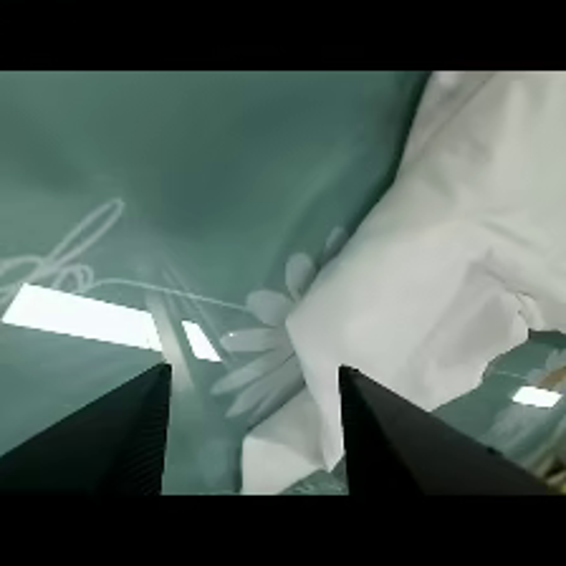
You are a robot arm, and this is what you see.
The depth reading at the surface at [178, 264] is 21 cm.
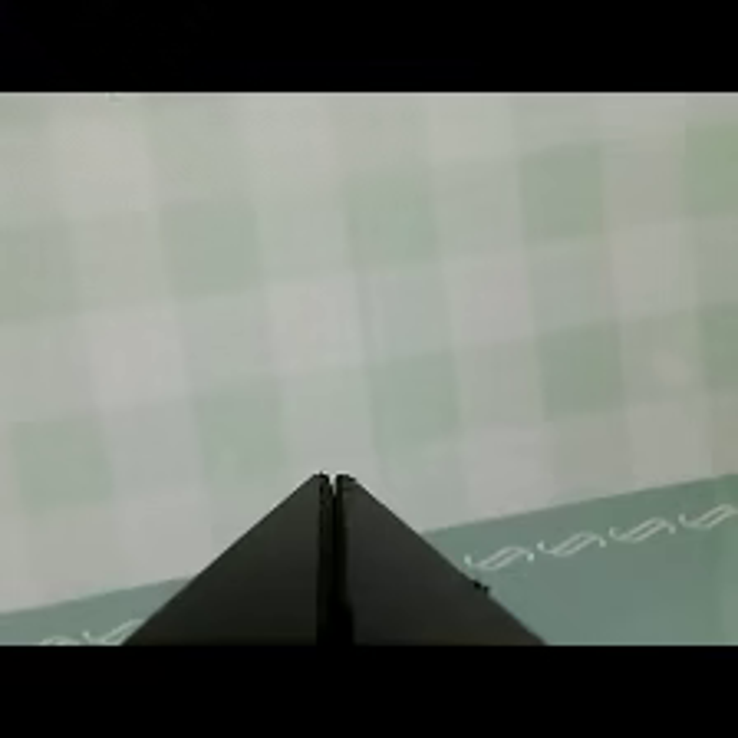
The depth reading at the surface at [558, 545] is 37 cm.
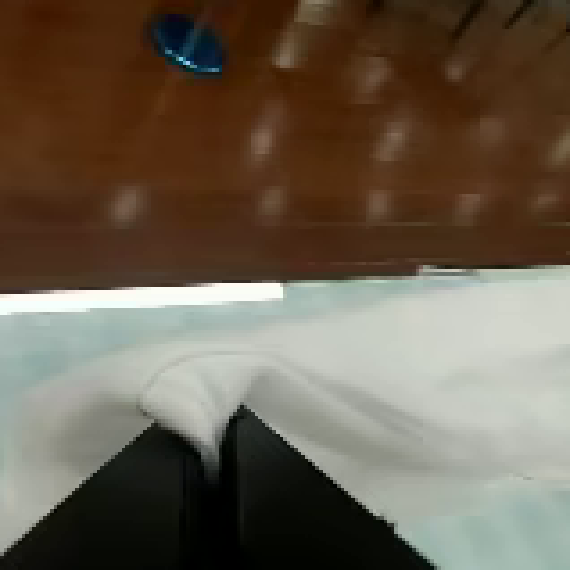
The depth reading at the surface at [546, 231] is 127 cm.
